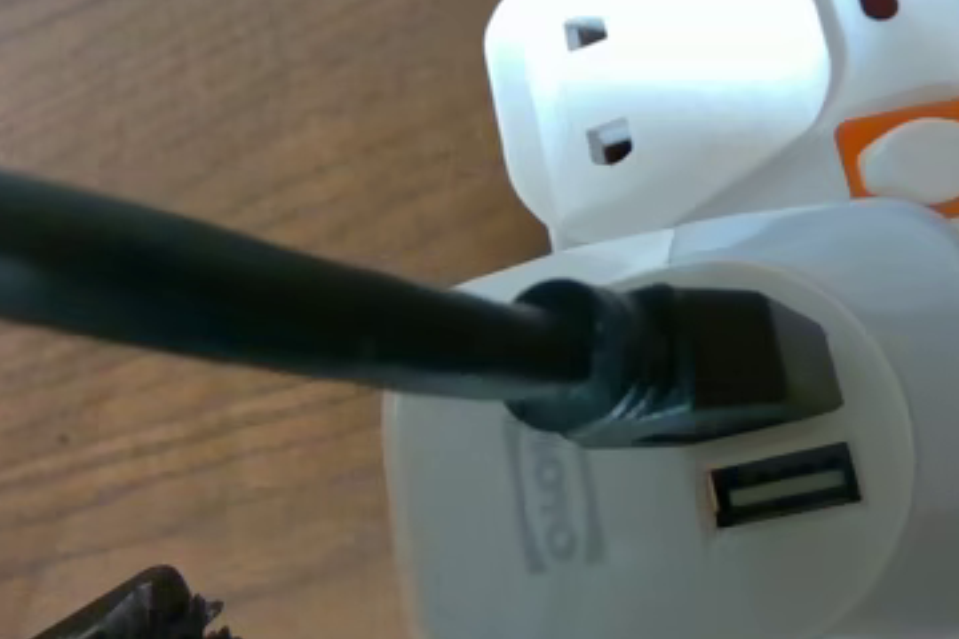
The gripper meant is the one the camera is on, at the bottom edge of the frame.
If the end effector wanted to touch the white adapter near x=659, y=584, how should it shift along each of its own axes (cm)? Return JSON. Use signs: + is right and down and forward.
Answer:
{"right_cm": 0.6, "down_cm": -1.4, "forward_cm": -1.0}
